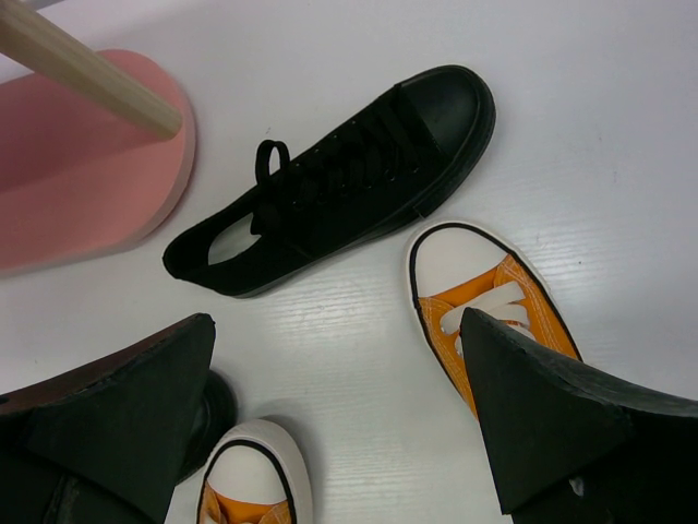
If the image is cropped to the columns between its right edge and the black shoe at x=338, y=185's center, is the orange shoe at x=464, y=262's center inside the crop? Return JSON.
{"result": "yes"}
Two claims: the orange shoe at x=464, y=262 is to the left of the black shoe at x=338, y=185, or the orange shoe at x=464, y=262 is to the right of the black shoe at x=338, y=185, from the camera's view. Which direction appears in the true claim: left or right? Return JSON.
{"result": "right"}
